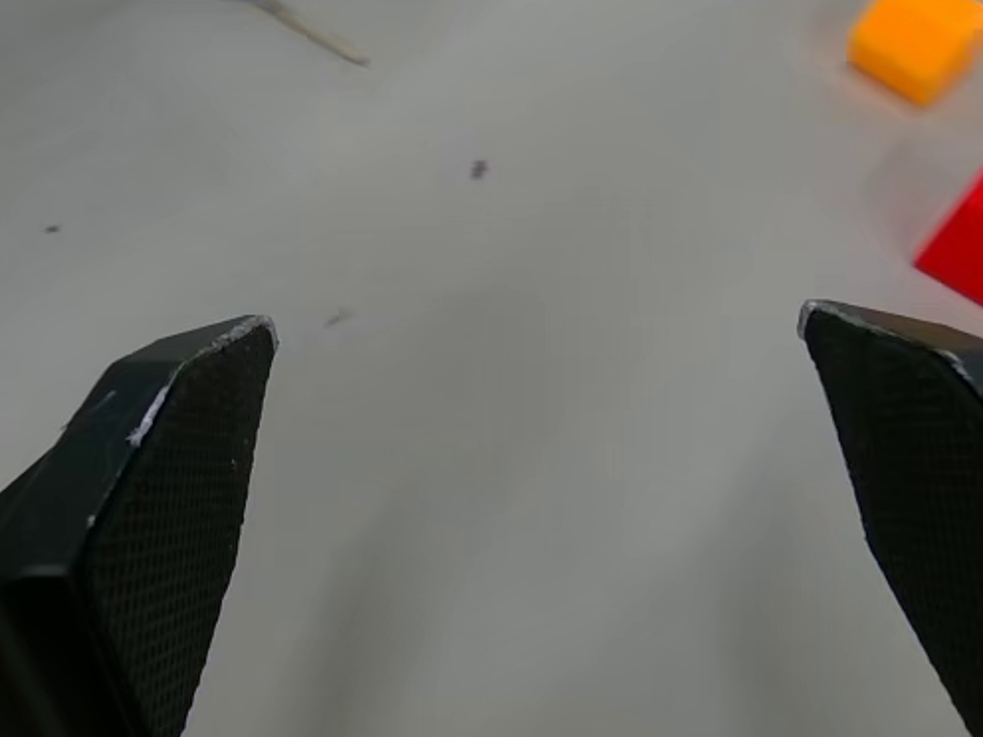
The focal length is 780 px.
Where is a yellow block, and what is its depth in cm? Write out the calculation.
Location: (922, 34)
Edge pixels: (871, 5), (969, 64)
Span in the image = sqrt((969 - 871)**2 + (64 - 5)**2) = 114 px
Actual span ~ 3.4 cm
Distance = focal length * actual span / span in the image = 780 * 3.4 / 114 = 23.3 cm
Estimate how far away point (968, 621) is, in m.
0.069
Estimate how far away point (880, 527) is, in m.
0.084
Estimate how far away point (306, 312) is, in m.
0.194
